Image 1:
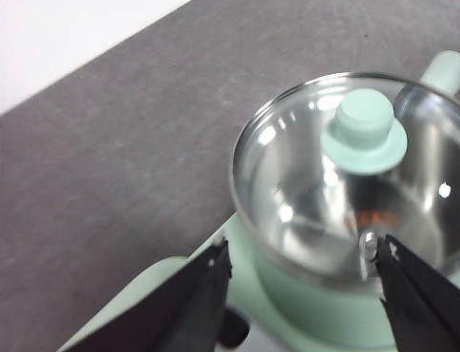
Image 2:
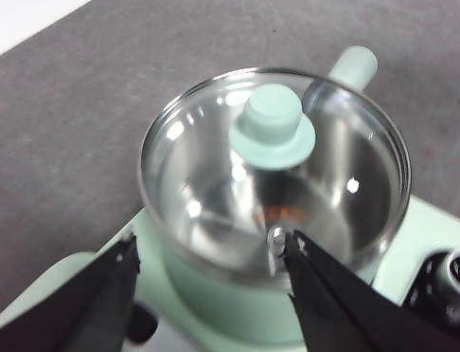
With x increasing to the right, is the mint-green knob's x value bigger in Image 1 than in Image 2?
Yes.
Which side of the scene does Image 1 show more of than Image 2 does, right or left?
Left.
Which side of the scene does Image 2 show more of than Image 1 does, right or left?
Right.
